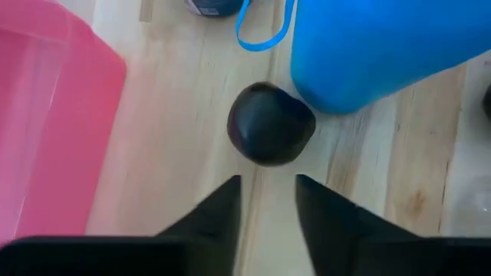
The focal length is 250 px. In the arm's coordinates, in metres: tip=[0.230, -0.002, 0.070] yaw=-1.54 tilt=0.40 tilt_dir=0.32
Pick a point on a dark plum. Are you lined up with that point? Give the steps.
Dark plum: pixel (271, 119)
Spot straight below the gripper: (274, 168)
Error right in the picture ~ 0.000 m
Error up in the picture ~ 0.032 m
Picture right, in the arm's axes = (cos(yaw), sin(yaw)) = (cos(-1.54), sin(-1.54)) = (0.031, -1.000)
Picture up, in the arm's axes = (-sin(yaw), cos(yaw)) = (1.000, 0.031)
Move = error right * picture right + error up * picture up = 0.000 * (0.031, -1.000) + 0.032 * (1.000, 0.031) = (0.032, 0.001) m
Target = tip + move = (0.230, -0.002) + (0.032, 0.001) = (0.262, -0.001) m
Length of the move = sqrt(0.032**2 + 0.001**2) = 0.032 m
Lined up (within 0.02 m)? 0.032 >= 0.02, so no
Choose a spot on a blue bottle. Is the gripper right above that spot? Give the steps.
Blue bottle: pixel (372, 44)
Spot straight below the gripper: (274, 168)
Error right in the picture ~ 0.034 m
Error up in the picture ~ 0.048 m
Picture right, in the arm's axes = (cos(yaw), sin(yaw)) = (cos(-1.54), sin(-1.54)) = (0.031, -1.000)
Picture up, in the arm's axes = (-sin(yaw), cos(yaw)) = (1.000, 0.031)
Move = error right * picture right + error up * picture up = 0.034 * (0.031, -1.000) + 0.048 * (1.000, 0.031) = (0.049, -0.033) m
Target = tip + move = (0.230, -0.002) + (0.049, -0.033) = (0.279, -0.035) m
Length of the move = sqrt(0.049**2 + (-0.033)**2) = 0.059 m
Lined up (within 0.02 m)? 0.059 >= 0.02, so no
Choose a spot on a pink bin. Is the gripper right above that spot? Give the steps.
Pink bin: pixel (64, 71)
Spot straight below the gripper: (274, 168)
Error right in the picture ~ -0.125 m
Error up in the picture ~ 0.063 m
Picture right, in the arm's axes = (cos(yaw), sin(yaw)) = (cos(-1.54), sin(-1.54)) = (0.031, -1.000)
Picture up, in the arm's axes = (-sin(yaw), cos(yaw)) = (1.000, 0.031)
Move = error right * picture right + error up * picture up = -0.125 * (0.031, -1.000) + 0.063 * (1.000, 0.031) = (0.059, 0.127) m
Target = tip + move = (0.230, -0.002) + (0.059, 0.127) = (0.289, 0.125) m
Length of the move = sqrt(0.059**2 + 0.127**2) = 0.140 m
Lined up (within 0.02 m)? 0.140 >= 0.02, so no
